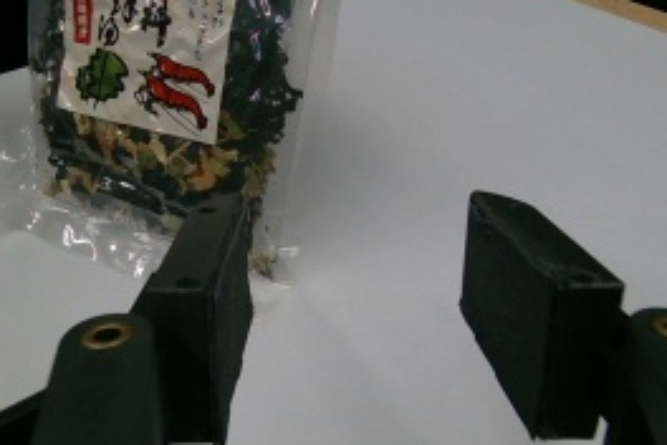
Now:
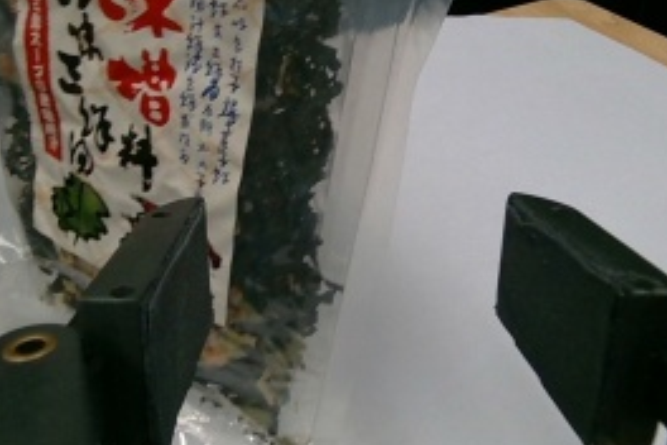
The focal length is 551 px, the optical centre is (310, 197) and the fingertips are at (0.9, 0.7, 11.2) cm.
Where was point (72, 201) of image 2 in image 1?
[95, 72]
